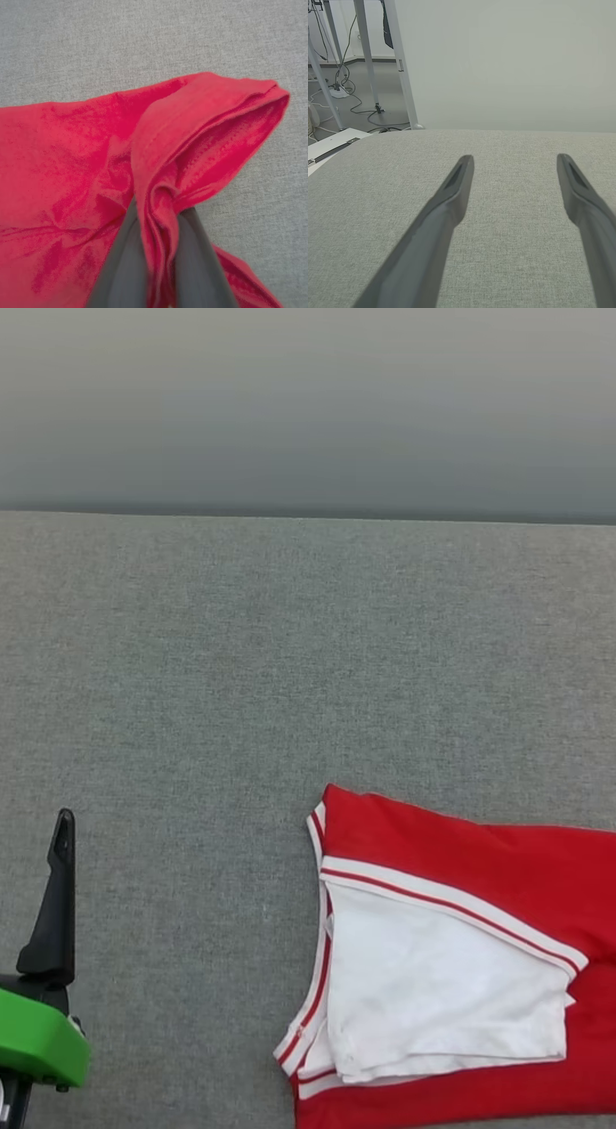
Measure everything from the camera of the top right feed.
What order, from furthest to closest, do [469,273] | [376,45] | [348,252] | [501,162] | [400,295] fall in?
[376,45] > [501,162] > [348,252] > [469,273] > [400,295]

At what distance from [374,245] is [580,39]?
1.844 ft

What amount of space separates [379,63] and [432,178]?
277.0cm

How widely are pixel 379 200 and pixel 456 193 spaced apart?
0.23 m

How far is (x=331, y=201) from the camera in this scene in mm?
305

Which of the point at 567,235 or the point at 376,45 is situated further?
the point at 376,45

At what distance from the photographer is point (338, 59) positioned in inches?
87.44

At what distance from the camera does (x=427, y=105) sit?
590mm

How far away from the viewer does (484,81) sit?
0.53 meters

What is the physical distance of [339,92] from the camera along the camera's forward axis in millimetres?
1810

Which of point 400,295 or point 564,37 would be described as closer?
point 400,295

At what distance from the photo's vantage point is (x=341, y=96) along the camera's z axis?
5.757 ft

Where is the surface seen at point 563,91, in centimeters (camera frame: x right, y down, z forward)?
(26.9, -16.8, 51.4)

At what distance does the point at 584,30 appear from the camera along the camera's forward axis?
433 mm

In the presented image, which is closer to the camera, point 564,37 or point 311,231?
point 311,231

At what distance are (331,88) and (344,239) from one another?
1.97m

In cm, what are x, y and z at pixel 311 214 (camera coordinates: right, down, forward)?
(-18.1, 7.3, 29.1)

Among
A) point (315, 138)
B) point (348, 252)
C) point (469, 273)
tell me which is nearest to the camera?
point (469, 273)

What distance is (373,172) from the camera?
0.35 m

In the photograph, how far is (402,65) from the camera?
549 mm

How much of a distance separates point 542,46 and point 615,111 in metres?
0.29

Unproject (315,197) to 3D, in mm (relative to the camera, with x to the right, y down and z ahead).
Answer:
(-193, 57, 319)

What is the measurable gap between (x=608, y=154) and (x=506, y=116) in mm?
307
